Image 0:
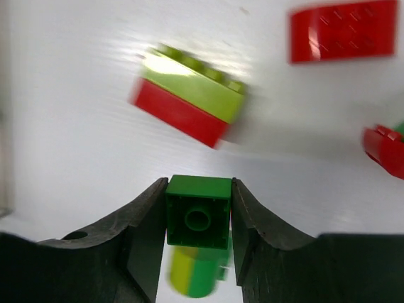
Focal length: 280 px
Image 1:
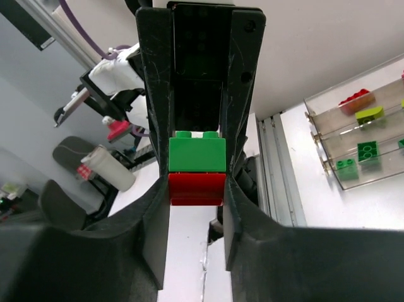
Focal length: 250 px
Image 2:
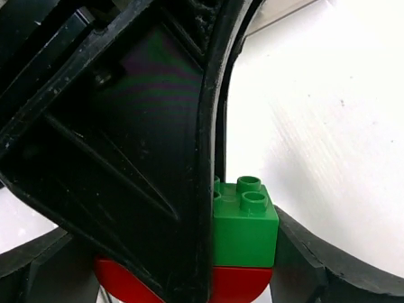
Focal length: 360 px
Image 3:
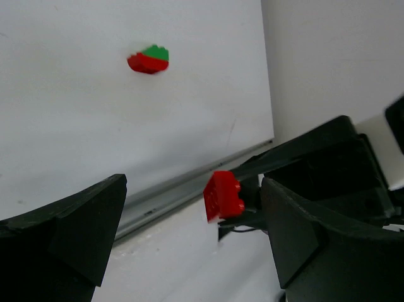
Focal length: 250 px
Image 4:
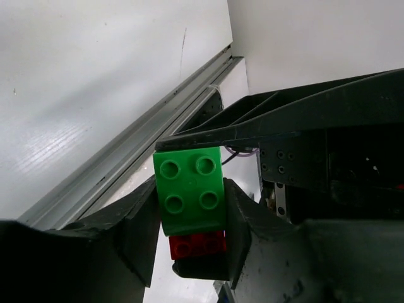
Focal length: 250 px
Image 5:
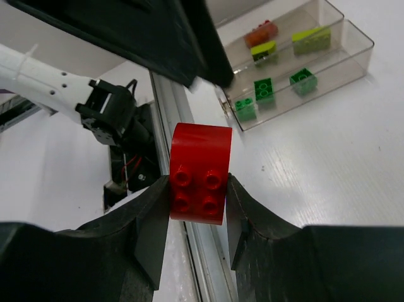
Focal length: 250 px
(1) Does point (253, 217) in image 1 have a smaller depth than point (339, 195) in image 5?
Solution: yes
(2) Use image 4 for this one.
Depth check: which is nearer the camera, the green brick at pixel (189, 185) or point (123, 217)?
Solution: point (123, 217)
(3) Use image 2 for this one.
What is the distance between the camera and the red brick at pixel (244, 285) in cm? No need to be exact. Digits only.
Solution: 12
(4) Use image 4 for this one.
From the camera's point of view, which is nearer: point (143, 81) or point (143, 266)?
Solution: point (143, 266)
